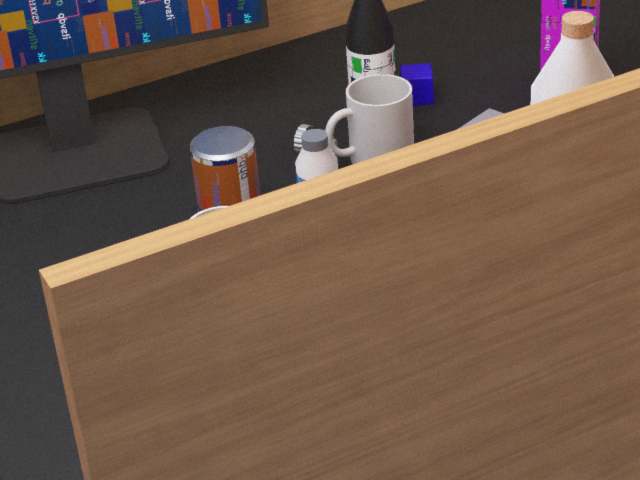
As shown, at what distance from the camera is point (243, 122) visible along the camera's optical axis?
193.0 cm

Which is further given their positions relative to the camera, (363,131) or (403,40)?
(403,40)

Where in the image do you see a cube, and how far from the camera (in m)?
(419, 82), 1.915 m

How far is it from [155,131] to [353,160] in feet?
0.894

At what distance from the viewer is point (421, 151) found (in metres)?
0.871

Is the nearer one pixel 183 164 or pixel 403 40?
pixel 183 164

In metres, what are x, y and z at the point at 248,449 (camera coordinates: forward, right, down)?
(0.907, -0.044, 0.129)

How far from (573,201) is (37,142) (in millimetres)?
1105

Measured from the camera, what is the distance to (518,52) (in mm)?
2039

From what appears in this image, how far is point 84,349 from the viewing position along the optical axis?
2.661 feet

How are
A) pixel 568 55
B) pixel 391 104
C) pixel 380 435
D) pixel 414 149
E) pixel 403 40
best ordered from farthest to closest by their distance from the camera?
pixel 403 40, pixel 391 104, pixel 568 55, pixel 380 435, pixel 414 149

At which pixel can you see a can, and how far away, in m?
(224, 167), 1.652 m

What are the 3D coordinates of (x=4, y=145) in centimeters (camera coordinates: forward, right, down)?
(190.3, -40.8, -12.2)

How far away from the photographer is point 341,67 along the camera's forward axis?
6.688 feet

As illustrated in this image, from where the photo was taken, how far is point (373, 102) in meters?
1.833

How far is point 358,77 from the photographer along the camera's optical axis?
1.837m

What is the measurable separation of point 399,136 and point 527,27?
1.369ft

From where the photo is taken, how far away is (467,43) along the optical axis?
2072 mm

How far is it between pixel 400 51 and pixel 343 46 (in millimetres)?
84
